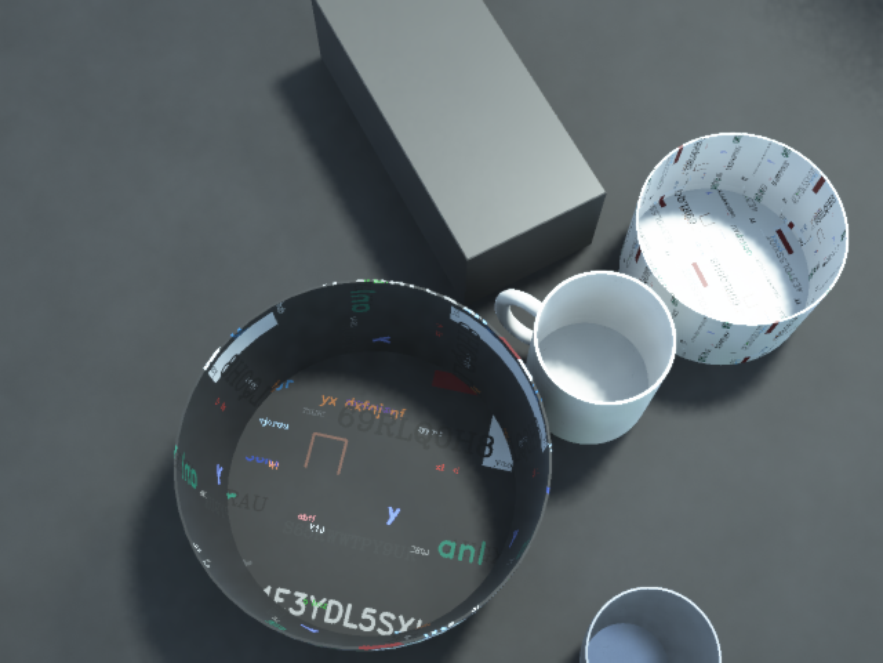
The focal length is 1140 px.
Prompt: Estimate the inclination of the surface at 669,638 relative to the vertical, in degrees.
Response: 8 deg

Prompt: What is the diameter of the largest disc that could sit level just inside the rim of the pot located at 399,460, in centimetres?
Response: 22.1 cm

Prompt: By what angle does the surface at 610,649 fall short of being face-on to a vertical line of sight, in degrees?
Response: 0 deg

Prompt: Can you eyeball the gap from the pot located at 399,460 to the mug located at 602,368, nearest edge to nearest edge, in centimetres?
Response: 0.9 cm

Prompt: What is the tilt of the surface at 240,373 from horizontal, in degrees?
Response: 81 deg

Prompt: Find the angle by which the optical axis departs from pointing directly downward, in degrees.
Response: 20 deg

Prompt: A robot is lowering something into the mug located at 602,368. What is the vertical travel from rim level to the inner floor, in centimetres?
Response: 8.7 cm

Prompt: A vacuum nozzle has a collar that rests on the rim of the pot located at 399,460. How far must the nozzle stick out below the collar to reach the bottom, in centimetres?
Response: 9.2 cm

